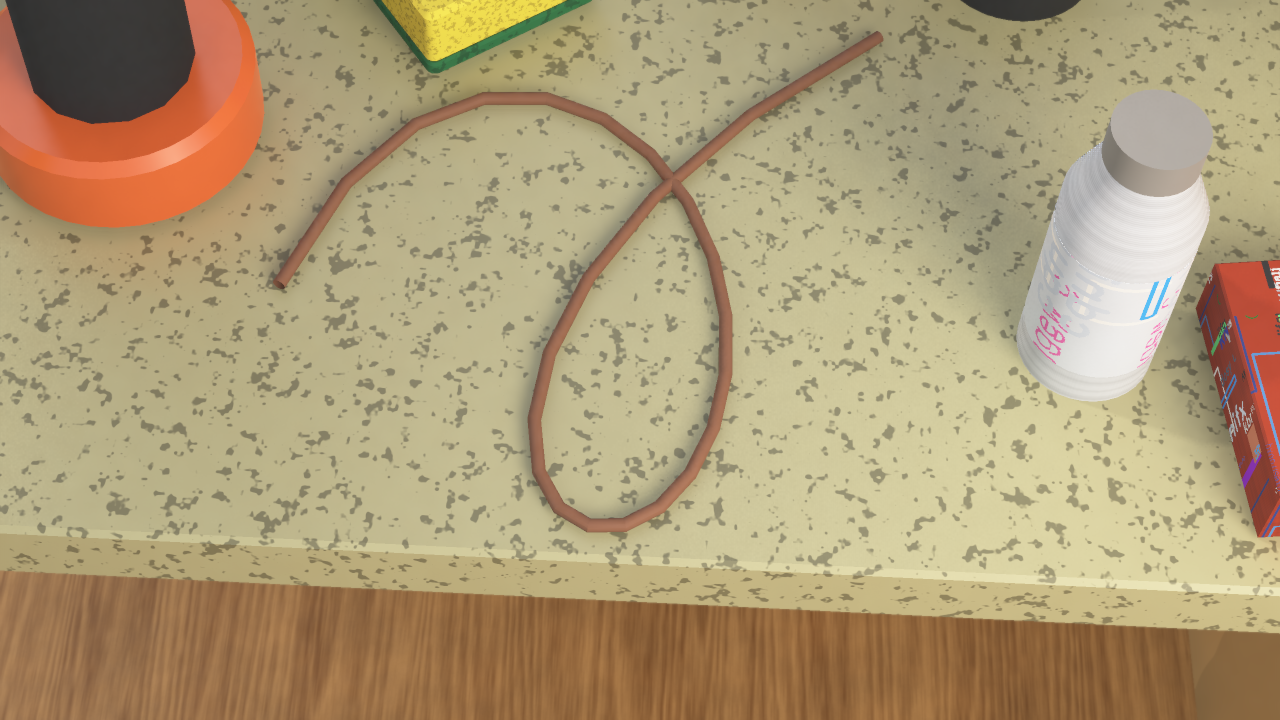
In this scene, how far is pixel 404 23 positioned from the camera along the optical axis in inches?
31.58

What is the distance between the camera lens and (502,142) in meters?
0.789

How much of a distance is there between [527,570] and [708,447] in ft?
0.231

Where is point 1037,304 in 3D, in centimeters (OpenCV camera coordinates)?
(12.8, -1.8, 72.0)

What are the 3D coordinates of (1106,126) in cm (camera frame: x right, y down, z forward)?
(16.8, -8.4, 80.2)

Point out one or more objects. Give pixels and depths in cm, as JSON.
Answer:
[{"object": "bottle", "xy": [1118, 249], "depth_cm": 67.0}]

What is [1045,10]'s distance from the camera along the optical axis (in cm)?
82.4

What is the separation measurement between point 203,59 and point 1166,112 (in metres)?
0.322

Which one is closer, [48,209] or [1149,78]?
[48,209]

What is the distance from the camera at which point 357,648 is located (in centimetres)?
148.5

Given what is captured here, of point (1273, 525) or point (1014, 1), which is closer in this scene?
point (1273, 525)

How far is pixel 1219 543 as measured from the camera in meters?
0.711

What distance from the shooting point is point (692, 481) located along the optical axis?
715 mm

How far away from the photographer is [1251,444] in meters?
0.712

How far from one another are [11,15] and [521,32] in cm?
18.6

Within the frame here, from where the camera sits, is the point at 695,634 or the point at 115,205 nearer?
the point at 115,205

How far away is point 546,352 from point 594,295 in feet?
0.101

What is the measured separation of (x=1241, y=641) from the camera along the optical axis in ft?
4.530
